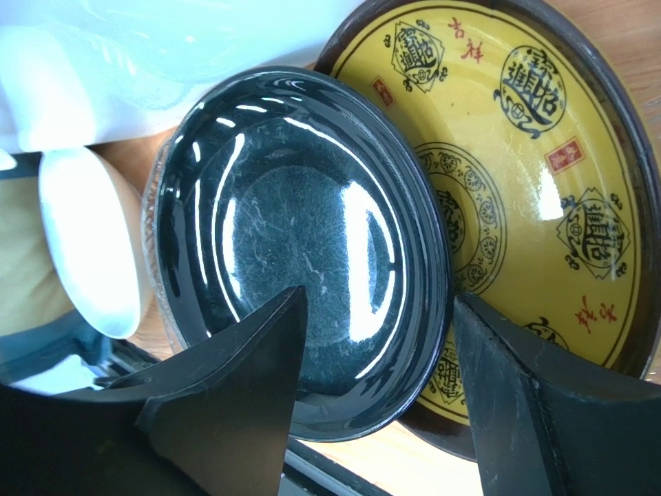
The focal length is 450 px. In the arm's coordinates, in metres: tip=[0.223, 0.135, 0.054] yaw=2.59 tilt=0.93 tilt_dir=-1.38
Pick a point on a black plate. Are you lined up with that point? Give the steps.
Black plate: at (295, 204)
Spot straight below the gripper: (396, 291)
Gap right in the image ~ -0.050 m
Gap up in the image ~ 0.026 m
Image right, in the arm's axes = (cos(yaw), sin(yaw)) = (cos(2.59), sin(2.59)) = (-0.852, 0.524)
Image up, in the arm's axes = (-sin(yaw), cos(yaw)) = (-0.524, -0.852)
Move = gap right * image right + gap up * image up = -0.050 * (-0.852, 0.524) + 0.026 * (-0.524, -0.852) = (0.029, -0.048) m
New position = tip + move = (0.223, 0.135) + (0.029, -0.048) = (0.252, 0.087) m
Length of the move = sqrt(0.029**2 + (-0.048)**2) = 0.056 m
Lined up (within 0.02 m)? 0.056 >= 0.02, so no
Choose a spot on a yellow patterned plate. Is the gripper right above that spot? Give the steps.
Yellow patterned plate: at (497, 90)
Spot straight below the gripper: (396, 291)
Gap right in the image ~ 0.027 m
Gap up in the image ~ 0.065 m
Image right, in the arm's axes = (cos(yaw), sin(yaw)) = (cos(2.59), sin(2.59)) = (-0.852, 0.524)
Image up, in the arm's axes = (-sin(yaw), cos(yaw)) = (-0.524, -0.852)
Move = gap right * image right + gap up * image up = 0.027 * (-0.852, 0.524) + 0.065 * (-0.524, -0.852) = (-0.057, -0.041) m
New position = tip + move = (0.223, 0.135) + (-0.057, -0.041) = (0.166, 0.094) m
Length of the move = sqrt((-0.057)**2 + (-0.041)**2) = 0.070 m
Lined up (within 0.02 m)? 0.070 >= 0.02, so no
